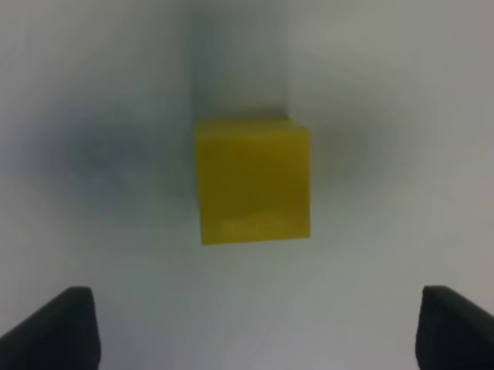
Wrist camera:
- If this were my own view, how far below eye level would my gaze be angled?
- 75 deg.
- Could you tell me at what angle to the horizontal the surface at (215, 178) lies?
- 3 deg.
